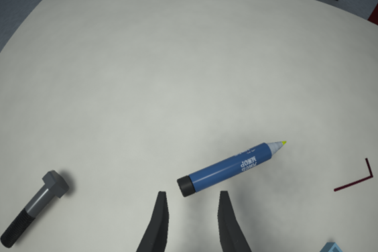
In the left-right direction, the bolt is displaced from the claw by 0.144 m to the left.
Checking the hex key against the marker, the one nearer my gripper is the marker.
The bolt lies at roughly 0.152 m from the camera.
